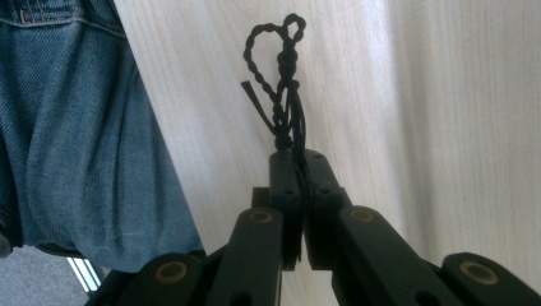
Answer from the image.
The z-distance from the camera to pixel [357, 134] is 0.138 meters.
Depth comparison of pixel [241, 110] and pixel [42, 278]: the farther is pixel [42, 278].
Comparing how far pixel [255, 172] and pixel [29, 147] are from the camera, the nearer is pixel [255, 172].
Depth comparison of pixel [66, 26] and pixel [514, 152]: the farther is pixel [66, 26].
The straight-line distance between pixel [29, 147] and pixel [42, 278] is 1.204 meters.
